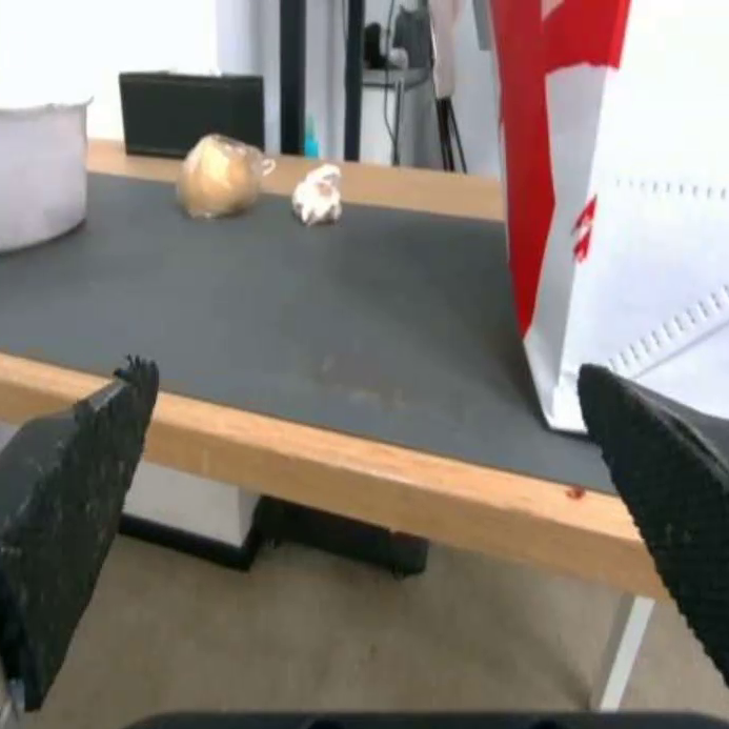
The small crumpled tissue width (metres)?
~0.05 m
Depth of the small crumpled tissue from the viewer (metres)?
~0.55 m
